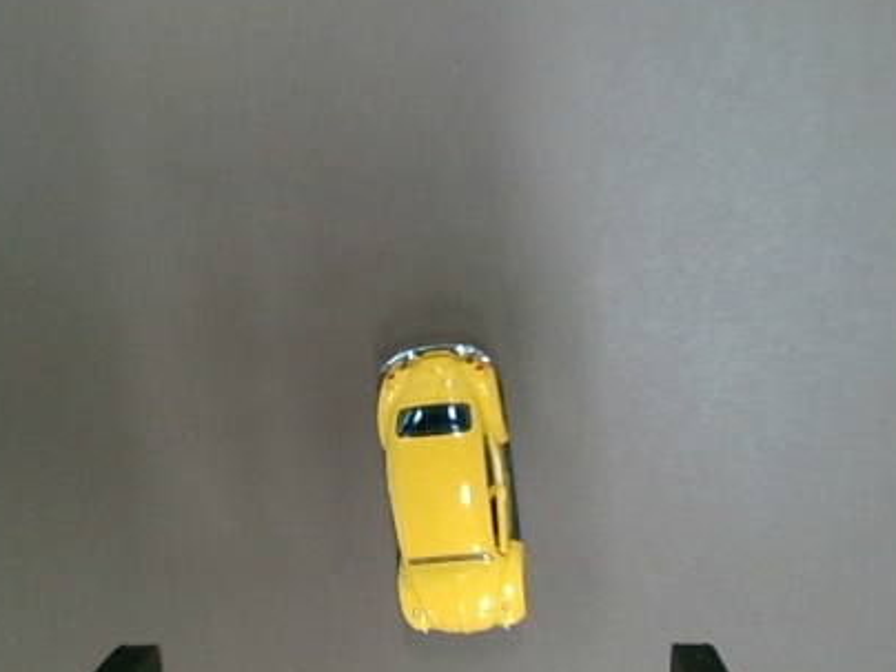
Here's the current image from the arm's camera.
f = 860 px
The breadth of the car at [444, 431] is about 1.8 in.
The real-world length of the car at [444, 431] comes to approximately 4.1 in.
